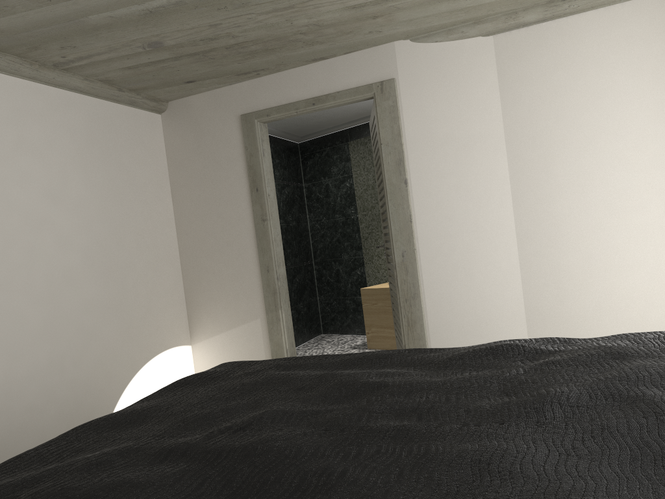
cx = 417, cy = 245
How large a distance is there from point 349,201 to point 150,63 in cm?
374

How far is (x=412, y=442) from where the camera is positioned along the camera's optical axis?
1515 mm

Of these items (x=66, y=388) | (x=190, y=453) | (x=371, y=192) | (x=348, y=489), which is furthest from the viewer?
(x=371, y=192)

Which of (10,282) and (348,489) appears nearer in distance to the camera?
(348,489)

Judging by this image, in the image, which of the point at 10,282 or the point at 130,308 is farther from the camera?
the point at 130,308

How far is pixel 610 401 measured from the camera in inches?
64.6

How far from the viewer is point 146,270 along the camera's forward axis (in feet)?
16.0

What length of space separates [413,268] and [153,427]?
2648 millimetres

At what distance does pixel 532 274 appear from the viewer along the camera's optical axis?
4172 mm

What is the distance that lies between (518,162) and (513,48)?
0.82 m

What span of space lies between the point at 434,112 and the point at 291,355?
241 centimetres

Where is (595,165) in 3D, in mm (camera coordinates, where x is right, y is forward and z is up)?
(1240, 3945, 555)

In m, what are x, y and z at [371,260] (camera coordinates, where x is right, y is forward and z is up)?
(-0.62, 7.52, -0.21)

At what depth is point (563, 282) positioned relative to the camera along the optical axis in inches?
161

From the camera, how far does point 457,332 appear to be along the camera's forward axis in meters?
4.34

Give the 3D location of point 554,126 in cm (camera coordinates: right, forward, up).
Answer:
(98, 404, 85)

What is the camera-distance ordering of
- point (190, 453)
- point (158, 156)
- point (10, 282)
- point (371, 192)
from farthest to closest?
point (371, 192), point (158, 156), point (10, 282), point (190, 453)

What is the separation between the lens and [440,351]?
103 inches

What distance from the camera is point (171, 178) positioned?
5289 mm

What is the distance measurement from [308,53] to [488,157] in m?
1.60

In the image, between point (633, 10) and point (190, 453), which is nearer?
point (190, 453)

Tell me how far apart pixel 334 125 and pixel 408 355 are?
5.38 m

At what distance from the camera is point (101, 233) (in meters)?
4.42
